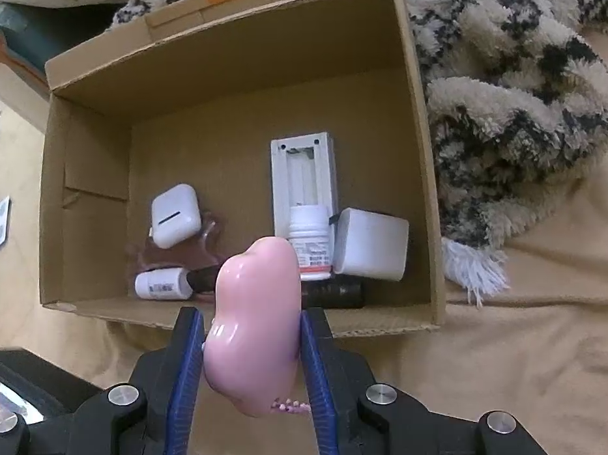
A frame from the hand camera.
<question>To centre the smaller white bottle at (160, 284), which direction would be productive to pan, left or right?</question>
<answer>Left</answer>
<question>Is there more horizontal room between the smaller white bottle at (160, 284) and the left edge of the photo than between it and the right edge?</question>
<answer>No</answer>
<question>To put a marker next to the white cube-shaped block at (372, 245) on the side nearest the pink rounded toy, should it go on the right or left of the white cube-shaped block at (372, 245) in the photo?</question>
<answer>Left</answer>
